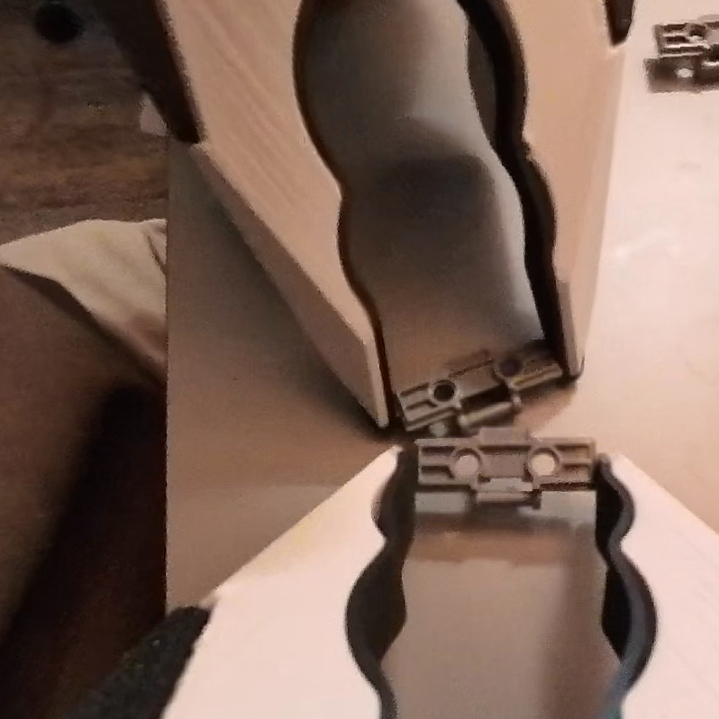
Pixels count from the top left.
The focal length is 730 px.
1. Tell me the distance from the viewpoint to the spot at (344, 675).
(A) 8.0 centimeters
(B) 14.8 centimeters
(A) 8.0 centimeters
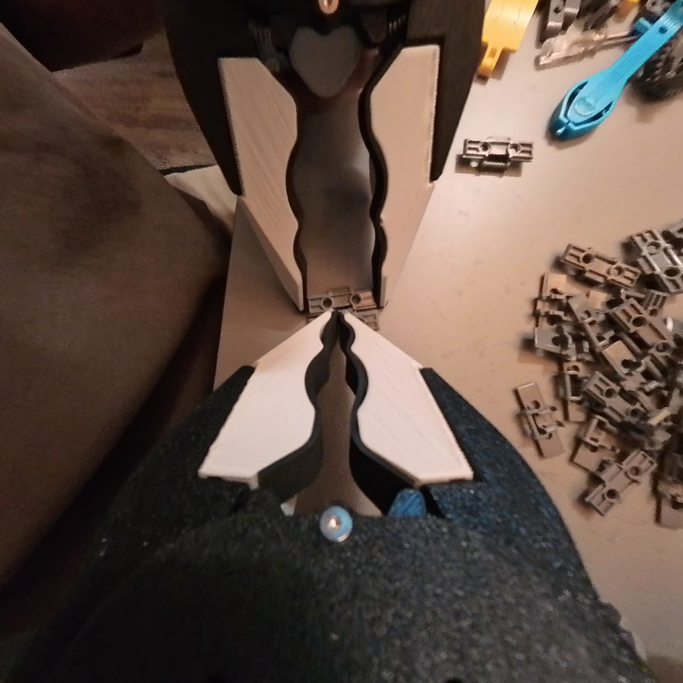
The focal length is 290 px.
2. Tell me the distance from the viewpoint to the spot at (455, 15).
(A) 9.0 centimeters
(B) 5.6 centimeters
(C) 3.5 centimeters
(A) 9.0 centimeters
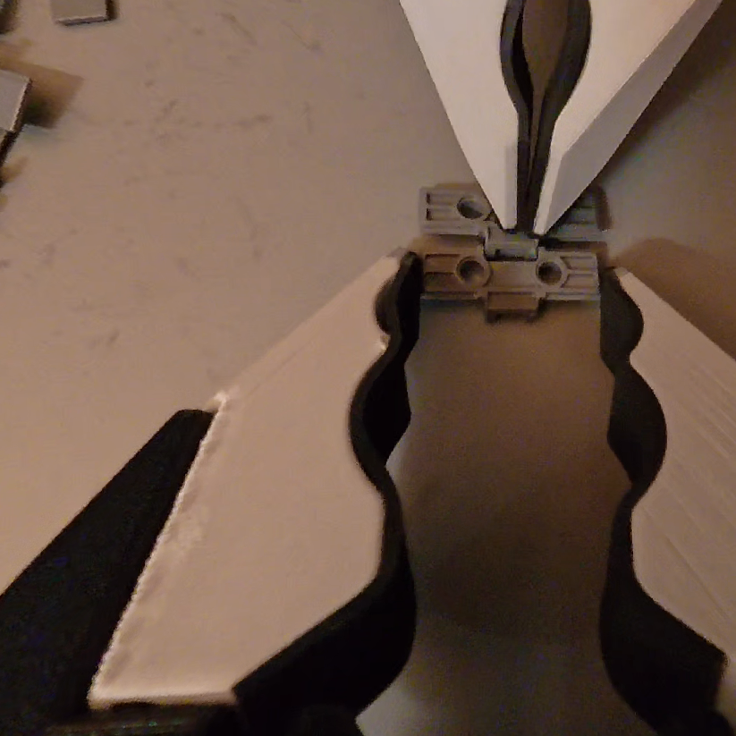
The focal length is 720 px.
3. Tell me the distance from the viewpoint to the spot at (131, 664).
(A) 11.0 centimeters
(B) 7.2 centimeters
(B) 7.2 centimeters
